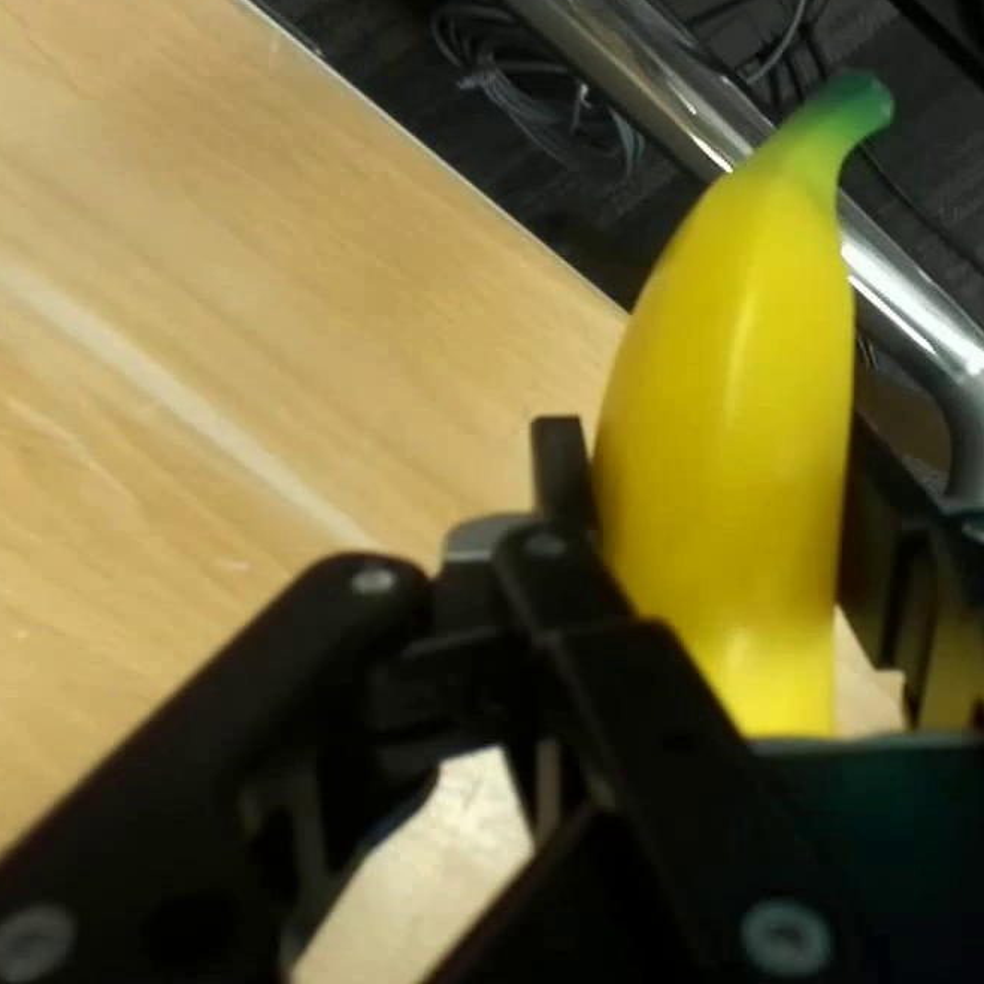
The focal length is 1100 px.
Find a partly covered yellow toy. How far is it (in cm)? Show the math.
Pixel: (730, 381)
Edge pixels: (608, 385), (850, 409)
Size in the image = sqrt((850 - 608)**2 + (409 - 385)**2) = 243 px
Actual size ~ 3.4 cm
Distance from the camera = focal length * actual size / size in the image = 1100 * 3.4 / 243 = 15.4 cm
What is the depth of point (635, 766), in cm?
8.3
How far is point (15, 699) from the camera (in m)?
0.208
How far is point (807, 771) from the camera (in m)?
0.090
